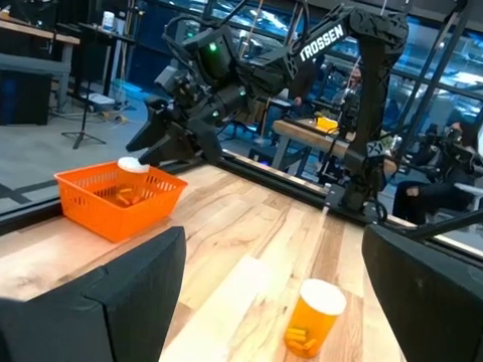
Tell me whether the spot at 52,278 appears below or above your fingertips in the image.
below

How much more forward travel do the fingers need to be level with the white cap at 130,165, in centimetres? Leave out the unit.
35.3

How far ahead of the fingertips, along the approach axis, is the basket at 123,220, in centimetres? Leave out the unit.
24.5

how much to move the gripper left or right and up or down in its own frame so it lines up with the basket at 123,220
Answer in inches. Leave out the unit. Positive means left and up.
[+6.2, -4.5]

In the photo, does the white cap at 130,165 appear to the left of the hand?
yes

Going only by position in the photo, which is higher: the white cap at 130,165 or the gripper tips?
the white cap at 130,165

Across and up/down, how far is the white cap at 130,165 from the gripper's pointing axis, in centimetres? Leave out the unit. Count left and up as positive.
[+18.1, -7.9]

